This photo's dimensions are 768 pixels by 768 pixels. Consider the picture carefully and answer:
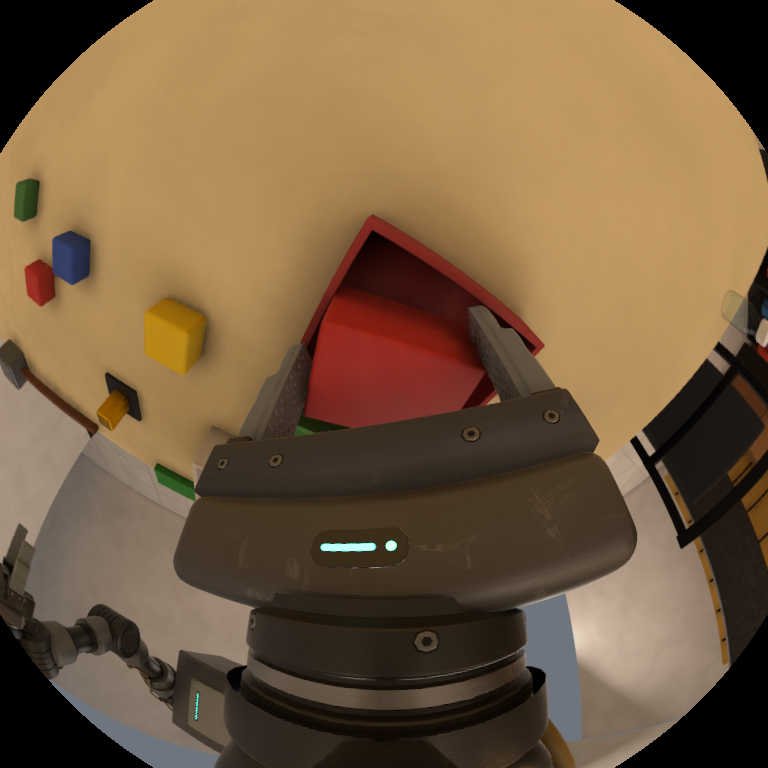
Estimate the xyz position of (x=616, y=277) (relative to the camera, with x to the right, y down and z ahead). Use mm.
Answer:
(191, -87, 151)

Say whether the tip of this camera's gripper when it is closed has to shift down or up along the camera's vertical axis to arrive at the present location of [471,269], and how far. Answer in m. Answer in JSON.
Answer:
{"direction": "up", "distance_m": 0.050}

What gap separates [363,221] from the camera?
0.471 feet

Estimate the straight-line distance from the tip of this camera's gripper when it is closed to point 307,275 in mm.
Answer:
72

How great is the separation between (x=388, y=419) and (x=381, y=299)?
0.219 feet

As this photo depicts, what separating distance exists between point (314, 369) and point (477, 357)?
0.264 feet

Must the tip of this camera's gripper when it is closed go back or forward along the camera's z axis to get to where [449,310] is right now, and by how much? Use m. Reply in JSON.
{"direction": "forward", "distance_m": 0.027}

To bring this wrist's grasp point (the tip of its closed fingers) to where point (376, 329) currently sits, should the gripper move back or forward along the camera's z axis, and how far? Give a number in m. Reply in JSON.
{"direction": "back", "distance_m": 0.034}

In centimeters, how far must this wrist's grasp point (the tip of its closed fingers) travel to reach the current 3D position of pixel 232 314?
12.5

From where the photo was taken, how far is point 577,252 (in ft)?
0.47

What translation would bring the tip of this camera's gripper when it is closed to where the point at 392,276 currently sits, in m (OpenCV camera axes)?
(0.004, -0.043, 0.013)

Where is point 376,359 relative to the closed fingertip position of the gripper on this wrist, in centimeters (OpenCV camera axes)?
(-0.5, 1.5, -3.1)

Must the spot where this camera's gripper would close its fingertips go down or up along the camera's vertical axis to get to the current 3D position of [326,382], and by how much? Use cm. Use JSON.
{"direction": "down", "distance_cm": 2.5}

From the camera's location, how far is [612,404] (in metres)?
0.24

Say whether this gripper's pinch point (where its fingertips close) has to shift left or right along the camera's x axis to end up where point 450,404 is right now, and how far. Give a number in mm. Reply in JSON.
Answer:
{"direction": "right", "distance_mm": 33}

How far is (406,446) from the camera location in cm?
6.1

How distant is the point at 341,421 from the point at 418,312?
0.07 m

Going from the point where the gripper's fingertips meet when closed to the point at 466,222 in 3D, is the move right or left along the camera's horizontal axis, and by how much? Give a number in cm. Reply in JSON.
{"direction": "right", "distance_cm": 5.0}

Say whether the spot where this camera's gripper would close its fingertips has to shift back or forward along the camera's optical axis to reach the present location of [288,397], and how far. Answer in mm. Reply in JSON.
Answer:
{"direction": "back", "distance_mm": 29}

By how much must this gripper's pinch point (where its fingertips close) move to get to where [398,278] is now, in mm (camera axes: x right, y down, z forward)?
(8, -42, 14)
